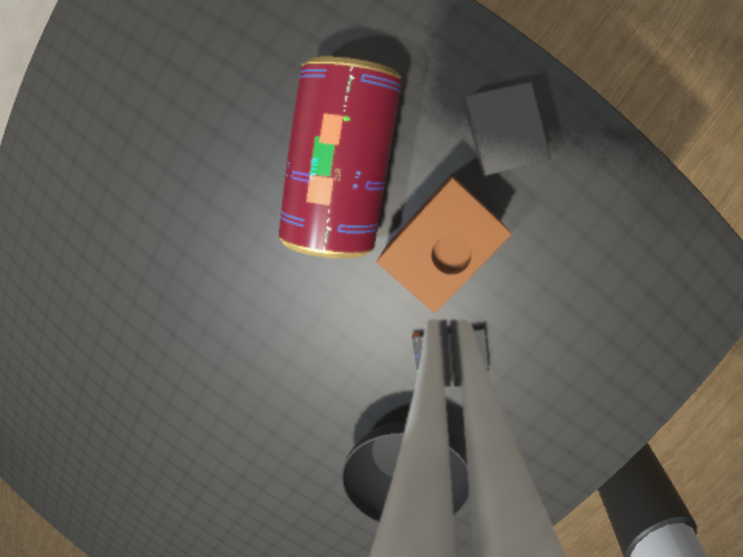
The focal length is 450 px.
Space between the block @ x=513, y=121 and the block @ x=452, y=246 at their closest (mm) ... 15 millimeters
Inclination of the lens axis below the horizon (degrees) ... 72 deg
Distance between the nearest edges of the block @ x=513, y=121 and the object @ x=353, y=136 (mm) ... 41 millimeters
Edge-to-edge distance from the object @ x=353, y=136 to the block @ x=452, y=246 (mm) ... 6 millimeters
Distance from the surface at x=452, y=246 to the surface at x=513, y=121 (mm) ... 90 millimeters
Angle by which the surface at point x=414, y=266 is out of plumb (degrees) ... 90 deg
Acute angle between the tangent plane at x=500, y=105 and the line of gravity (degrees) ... 90 deg
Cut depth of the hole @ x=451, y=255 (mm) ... 10 millimeters
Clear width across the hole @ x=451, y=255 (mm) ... 25 millimeters
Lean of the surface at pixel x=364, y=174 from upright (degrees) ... 45 deg
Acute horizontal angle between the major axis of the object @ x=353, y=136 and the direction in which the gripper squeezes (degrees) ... 81 deg
